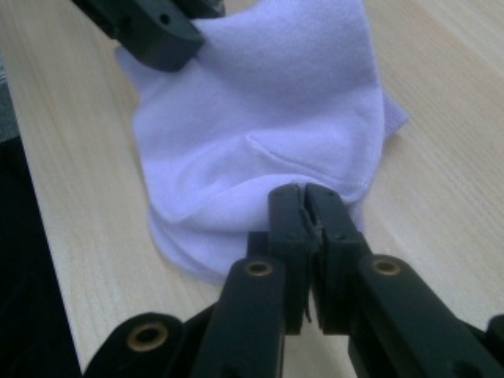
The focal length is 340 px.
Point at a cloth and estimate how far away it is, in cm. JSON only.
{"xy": [273, 115], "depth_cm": 10.1}
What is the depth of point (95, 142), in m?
0.145
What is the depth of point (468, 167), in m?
0.128
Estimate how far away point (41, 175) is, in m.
0.140
